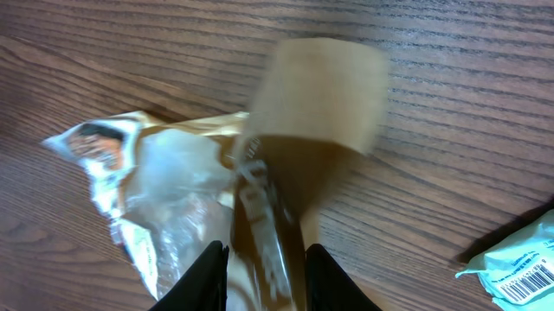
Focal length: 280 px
1. which way from the gripper is the teal packet in the image, left or right?
right
2. What camera-frame translation would place the teal packet at <512, 268> exactly where the barcode at <522, 288> is (left/right, up/down, forward/back)? [centimetres]
0.6cm right, 1.2cm down and 0.1cm forward
